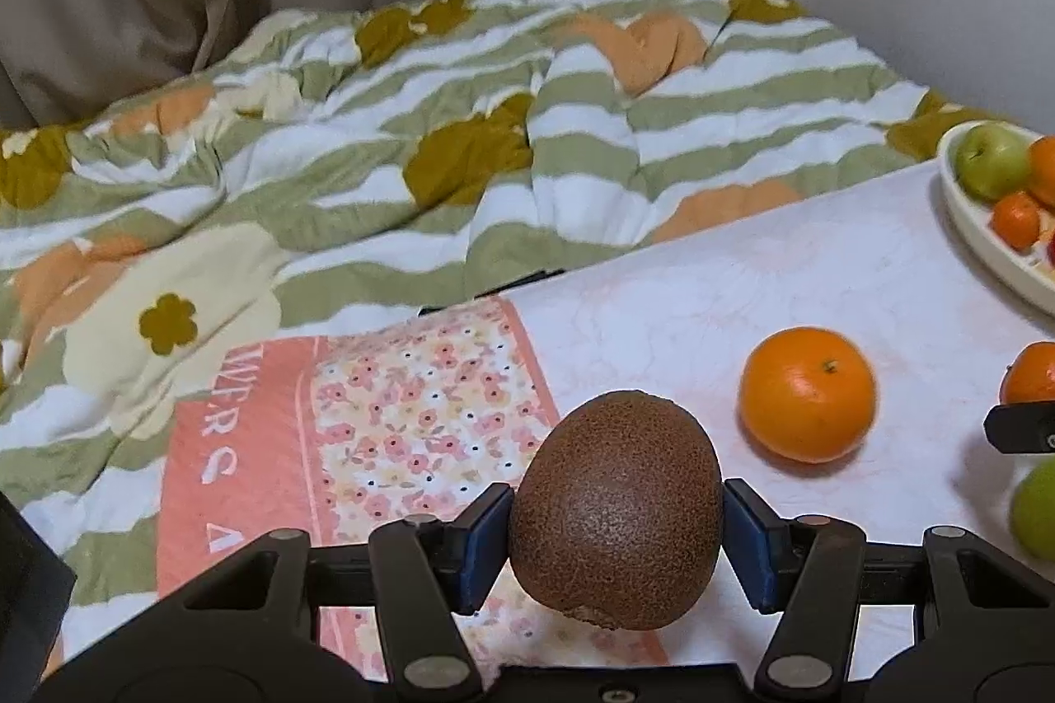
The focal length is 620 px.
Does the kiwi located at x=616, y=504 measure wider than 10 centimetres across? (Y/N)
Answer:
N
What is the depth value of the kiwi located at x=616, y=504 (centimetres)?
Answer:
The kiwi located at x=616, y=504 sits 13.1 centimetres from the camera.
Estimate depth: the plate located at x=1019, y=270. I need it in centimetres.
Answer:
The plate located at x=1019, y=270 has a depth from the camera of 28.8 centimetres.
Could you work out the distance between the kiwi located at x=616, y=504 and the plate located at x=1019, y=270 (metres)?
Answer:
The kiwi located at x=616, y=504 and the plate located at x=1019, y=270 are 0.284 metres apart.
